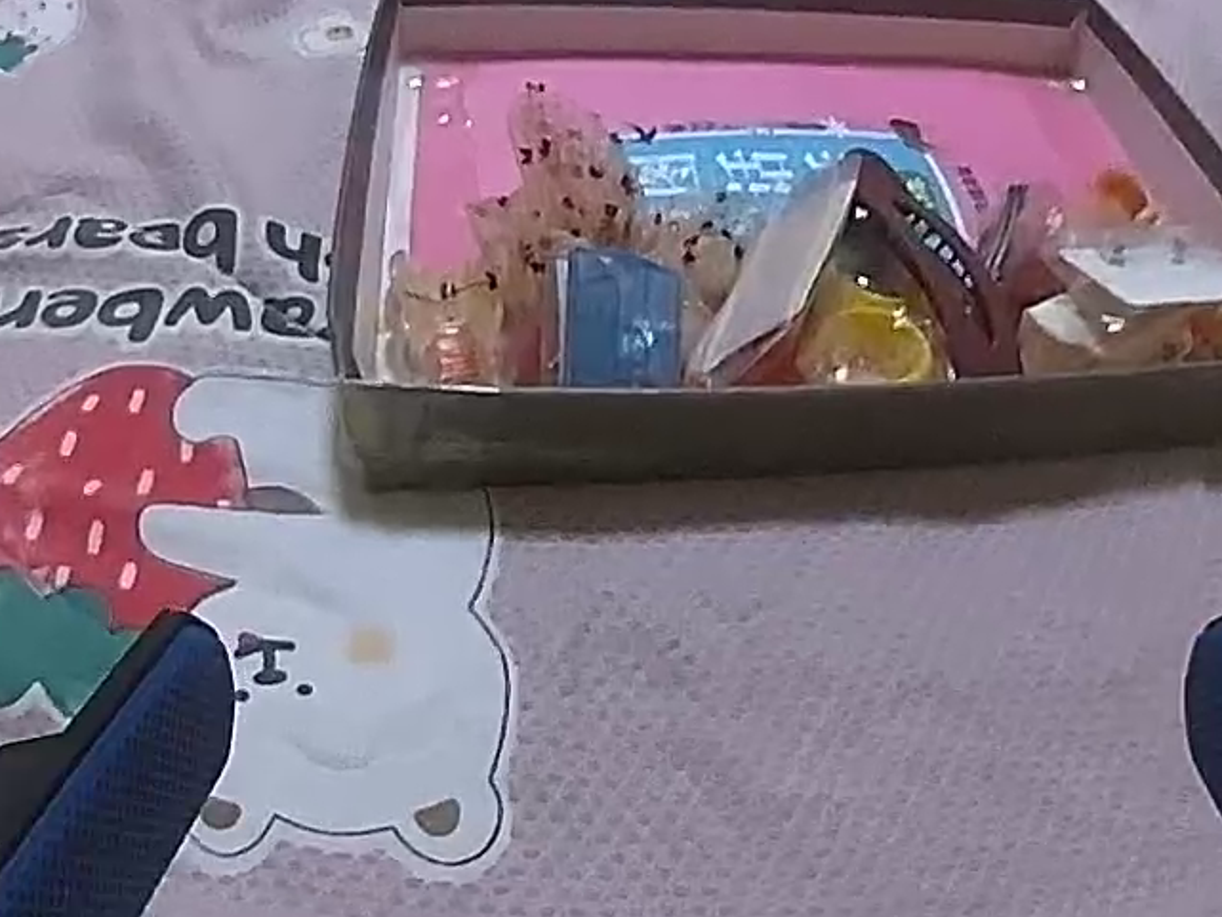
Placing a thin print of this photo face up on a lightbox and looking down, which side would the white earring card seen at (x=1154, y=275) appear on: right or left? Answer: right
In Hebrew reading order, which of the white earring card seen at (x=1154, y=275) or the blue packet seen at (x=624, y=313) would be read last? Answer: the blue packet
